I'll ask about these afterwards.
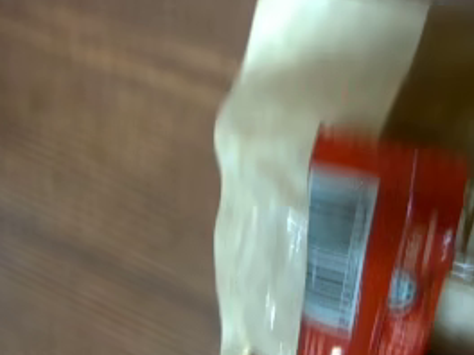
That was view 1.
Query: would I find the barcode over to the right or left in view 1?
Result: right
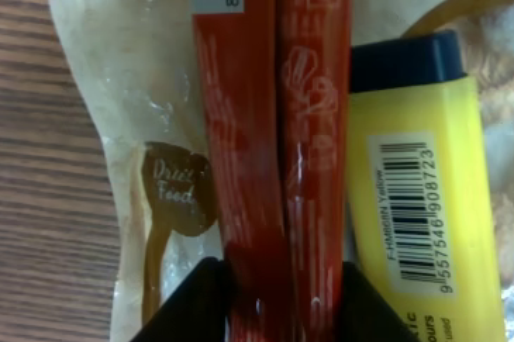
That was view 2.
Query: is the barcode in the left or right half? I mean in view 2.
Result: right
